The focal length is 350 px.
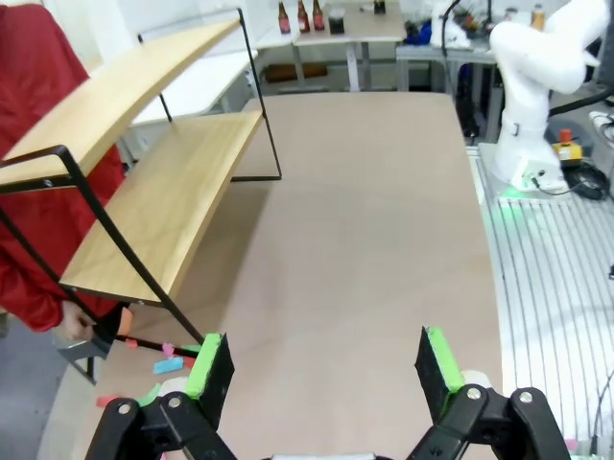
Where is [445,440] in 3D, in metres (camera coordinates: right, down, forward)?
(0.034, 0.052, 0.074)

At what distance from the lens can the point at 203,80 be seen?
122.0 centimetres

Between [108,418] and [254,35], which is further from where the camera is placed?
[254,35]

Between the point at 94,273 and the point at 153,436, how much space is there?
1.249ft

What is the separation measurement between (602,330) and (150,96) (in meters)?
0.837

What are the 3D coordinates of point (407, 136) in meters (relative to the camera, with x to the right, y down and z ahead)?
(0.220, -0.232, 0.766)

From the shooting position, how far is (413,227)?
580 millimetres

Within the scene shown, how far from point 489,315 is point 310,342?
26.0cm

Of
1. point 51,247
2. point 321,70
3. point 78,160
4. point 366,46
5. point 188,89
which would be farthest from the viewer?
point 321,70

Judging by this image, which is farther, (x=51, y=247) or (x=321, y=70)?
(x=321, y=70)

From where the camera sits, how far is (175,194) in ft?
1.540

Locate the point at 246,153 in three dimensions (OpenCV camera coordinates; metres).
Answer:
(-0.158, -0.198, 0.807)

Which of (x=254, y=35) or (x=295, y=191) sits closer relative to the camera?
(x=295, y=191)

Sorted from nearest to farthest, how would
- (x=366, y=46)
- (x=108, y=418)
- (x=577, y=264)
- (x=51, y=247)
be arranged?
(x=108, y=418) < (x=51, y=247) < (x=577, y=264) < (x=366, y=46)

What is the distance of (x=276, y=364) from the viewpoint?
45.0cm

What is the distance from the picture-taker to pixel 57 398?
1276mm

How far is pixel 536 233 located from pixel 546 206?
0.358ft

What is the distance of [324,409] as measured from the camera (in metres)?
0.399

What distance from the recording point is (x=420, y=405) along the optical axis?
1.260 ft

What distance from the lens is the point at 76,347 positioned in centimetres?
104.8

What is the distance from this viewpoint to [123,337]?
504 mm

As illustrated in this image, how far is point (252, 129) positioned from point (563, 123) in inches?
73.06

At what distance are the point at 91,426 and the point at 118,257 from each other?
0.280 metres
